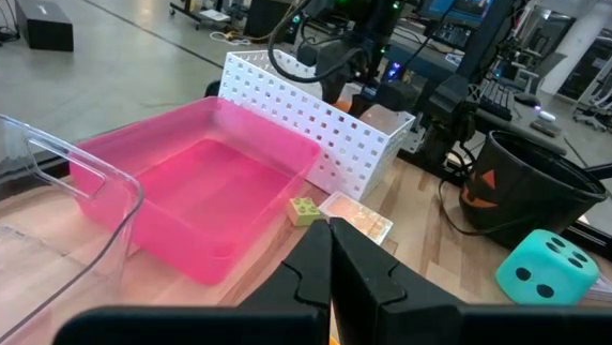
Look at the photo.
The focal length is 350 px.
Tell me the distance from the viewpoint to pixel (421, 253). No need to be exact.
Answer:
47cm
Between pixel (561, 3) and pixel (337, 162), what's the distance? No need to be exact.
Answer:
507cm
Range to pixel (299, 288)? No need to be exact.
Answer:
6cm
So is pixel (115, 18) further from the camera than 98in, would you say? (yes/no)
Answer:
yes
